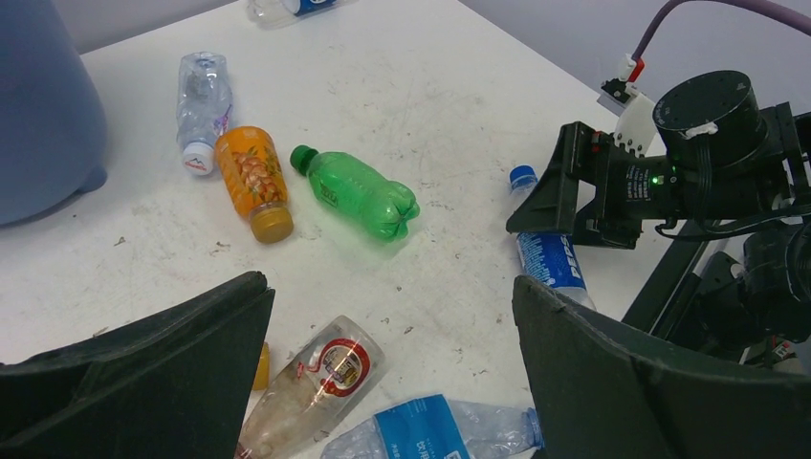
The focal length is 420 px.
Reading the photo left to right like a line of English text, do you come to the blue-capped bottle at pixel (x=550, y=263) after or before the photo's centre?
after
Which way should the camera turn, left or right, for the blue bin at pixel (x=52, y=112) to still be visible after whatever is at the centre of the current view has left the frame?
left
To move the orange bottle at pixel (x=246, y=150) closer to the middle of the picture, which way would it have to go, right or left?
right
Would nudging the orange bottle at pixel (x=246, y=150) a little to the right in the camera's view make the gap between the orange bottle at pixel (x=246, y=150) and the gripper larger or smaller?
smaller
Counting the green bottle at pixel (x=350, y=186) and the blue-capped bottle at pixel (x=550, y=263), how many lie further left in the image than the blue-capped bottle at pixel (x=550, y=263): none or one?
one
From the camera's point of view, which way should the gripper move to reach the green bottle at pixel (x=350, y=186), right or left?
left
